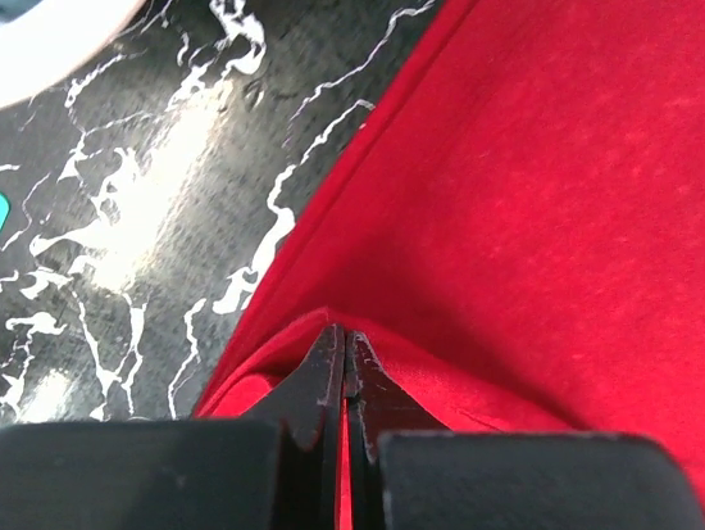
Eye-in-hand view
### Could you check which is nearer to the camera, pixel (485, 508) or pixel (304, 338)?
pixel (485, 508)

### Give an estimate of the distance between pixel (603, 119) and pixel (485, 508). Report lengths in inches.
around 7.1 inches

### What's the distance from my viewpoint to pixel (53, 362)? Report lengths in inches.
around 8.3 inches

